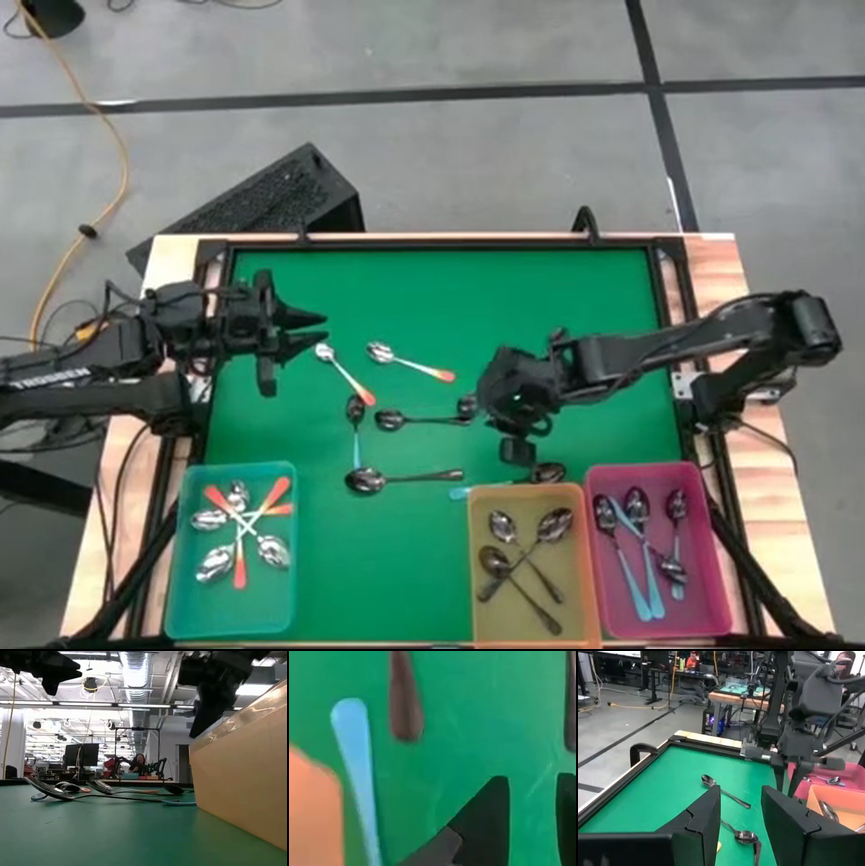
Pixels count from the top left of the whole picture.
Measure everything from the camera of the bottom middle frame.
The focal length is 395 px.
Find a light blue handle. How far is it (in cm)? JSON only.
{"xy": [356, 773], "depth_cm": 22.4}
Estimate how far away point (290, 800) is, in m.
0.170
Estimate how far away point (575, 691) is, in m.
0.222
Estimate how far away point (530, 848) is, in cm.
21.1
